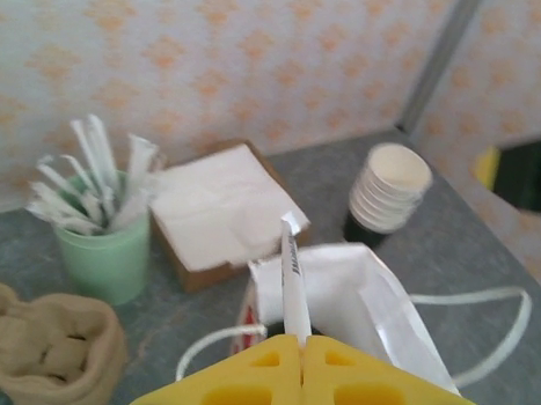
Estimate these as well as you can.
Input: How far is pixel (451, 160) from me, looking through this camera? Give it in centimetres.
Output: About 96.0 cm.
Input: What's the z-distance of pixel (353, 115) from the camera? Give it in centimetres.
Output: It's roughly 94.4 cm from the lens.
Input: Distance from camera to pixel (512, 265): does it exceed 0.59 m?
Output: yes
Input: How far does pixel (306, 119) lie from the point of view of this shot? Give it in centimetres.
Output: About 88.5 cm.
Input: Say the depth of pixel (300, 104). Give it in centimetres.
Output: I'd say 84.6 cm.
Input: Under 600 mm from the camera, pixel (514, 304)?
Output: no
